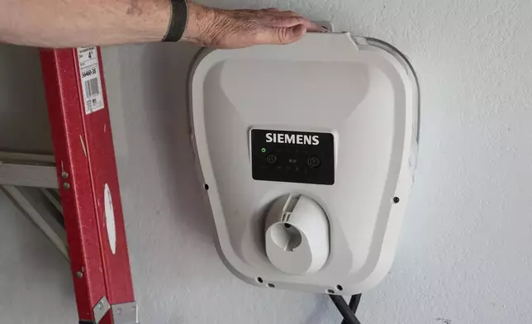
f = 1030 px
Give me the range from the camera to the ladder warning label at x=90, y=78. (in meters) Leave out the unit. 1.686
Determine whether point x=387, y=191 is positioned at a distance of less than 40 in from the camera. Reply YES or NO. NO
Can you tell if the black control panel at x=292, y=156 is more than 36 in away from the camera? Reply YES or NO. YES
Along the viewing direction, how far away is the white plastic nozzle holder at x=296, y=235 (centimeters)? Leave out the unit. 160.6
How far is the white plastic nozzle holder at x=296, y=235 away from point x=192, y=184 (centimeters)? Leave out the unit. 27.0
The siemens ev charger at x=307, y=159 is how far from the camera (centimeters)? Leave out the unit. 158.6
